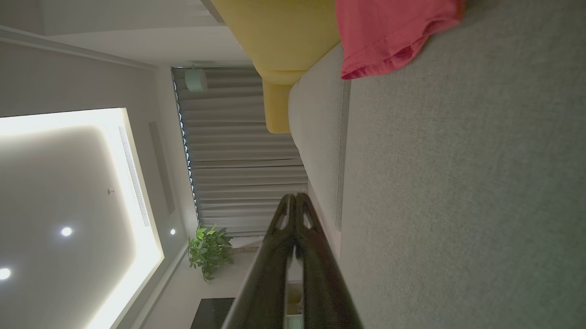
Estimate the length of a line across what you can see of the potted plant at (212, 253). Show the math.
Actual size ≈ 57.3 cm
Edge pixels: (189, 255), (228, 252)
Size in the image = sqrt((228 - 189)^2 + (255 - 252)^2) = 39 px
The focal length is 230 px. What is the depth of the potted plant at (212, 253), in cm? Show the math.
Distance from the camera = focal length * actual size / size in the image = 230 * 57.3 / 39 = 337.9 cm
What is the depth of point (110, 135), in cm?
255.3
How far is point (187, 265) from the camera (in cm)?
358.2
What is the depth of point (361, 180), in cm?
29.2
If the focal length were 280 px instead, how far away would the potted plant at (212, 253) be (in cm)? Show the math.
Distance from the camera = focal length * actual size / size in the image = 280 * 57.3 / 39 = 411.4 cm
